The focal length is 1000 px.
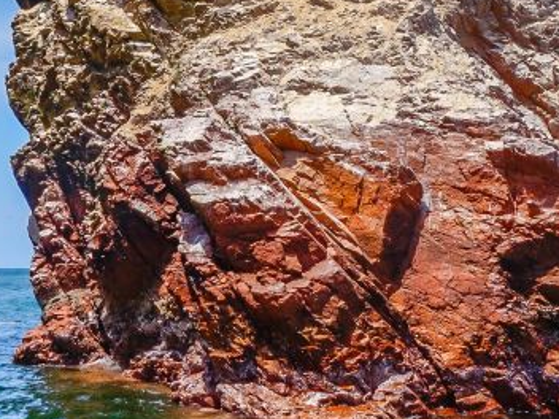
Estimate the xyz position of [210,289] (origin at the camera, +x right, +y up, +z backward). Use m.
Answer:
(-1.24, -1.40, -17.82)

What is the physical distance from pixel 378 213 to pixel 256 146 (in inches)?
101

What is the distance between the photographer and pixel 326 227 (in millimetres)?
17399

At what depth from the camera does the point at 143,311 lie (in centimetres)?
2370

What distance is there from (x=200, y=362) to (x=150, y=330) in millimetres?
4680

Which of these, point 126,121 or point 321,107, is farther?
point 126,121

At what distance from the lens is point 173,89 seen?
819 inches

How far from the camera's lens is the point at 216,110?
1924cm

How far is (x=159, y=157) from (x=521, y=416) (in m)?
8.30

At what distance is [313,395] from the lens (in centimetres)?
1694

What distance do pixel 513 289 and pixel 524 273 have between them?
0.32m

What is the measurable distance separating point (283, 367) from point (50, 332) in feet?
37.1

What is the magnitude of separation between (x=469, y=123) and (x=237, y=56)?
4922 mm

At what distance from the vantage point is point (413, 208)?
17450mm

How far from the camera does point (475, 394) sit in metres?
16.8

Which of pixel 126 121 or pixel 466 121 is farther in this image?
pixel 126 121

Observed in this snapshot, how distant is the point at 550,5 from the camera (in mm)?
22562

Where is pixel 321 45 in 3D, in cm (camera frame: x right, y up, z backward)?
(82, 329, -1998)

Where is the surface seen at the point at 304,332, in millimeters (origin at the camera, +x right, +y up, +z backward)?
(374, -2027, -17084)

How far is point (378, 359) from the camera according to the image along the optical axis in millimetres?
16998
